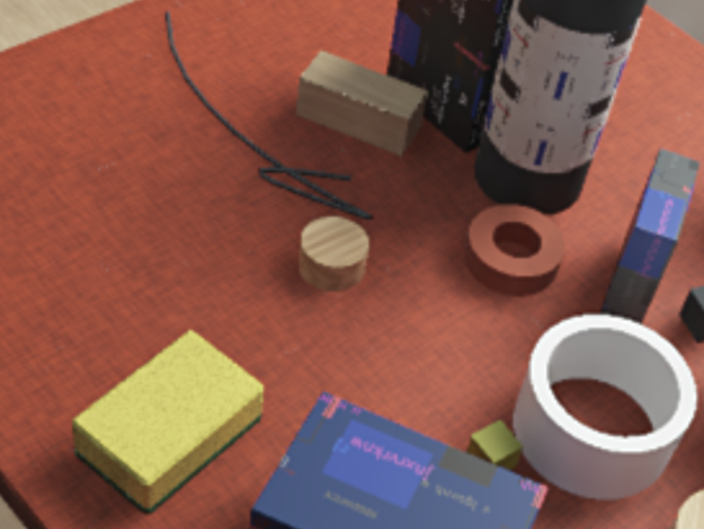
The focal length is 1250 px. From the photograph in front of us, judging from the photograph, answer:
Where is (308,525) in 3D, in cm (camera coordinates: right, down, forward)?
(-2.0, 12.1, 57.8)

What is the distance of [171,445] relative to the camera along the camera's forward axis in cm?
64.3

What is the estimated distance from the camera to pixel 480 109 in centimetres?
83.6

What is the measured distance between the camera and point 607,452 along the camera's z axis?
652 millimetres

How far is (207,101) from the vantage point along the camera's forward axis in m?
0.864

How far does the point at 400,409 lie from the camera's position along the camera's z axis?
28.05 inches

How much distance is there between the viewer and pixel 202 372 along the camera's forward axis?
0.676 metres

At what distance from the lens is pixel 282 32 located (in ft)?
3.049

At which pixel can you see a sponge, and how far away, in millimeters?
[168,421], 653 millimeters

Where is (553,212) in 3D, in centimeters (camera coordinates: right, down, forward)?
(13.5, -3.4, 83.0)

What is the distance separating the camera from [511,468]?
69.1 centimetres
